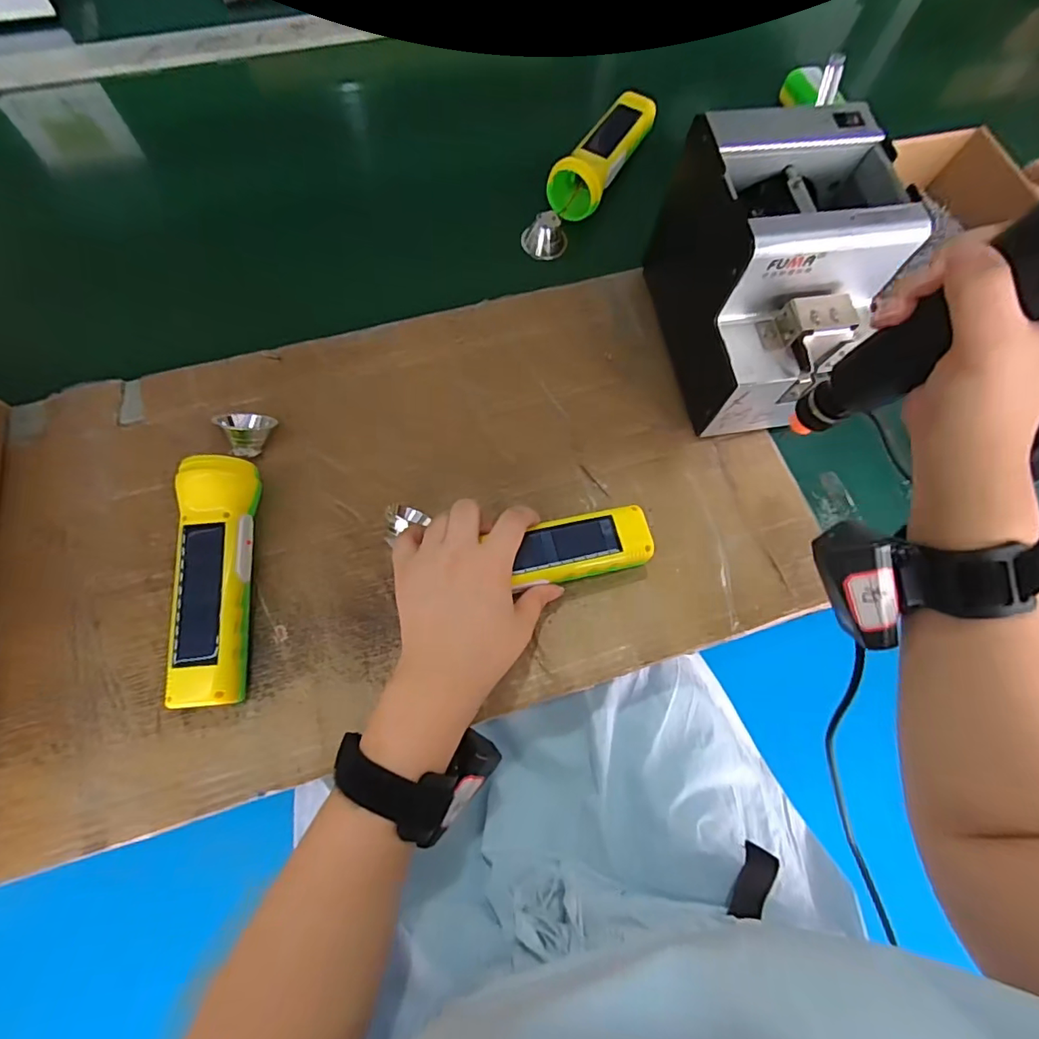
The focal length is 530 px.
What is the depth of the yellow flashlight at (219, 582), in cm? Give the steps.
Opposite edges: (219, 454), (206, 708)
Physical span ~ 17.3 cm
Span in the image = sqrt((219 - 206)**2 + (708 - 454)**2) = 254 px
Depth = focal length * physical span / span in the image = 530 * 17.3 / 254 = 36.1 cm
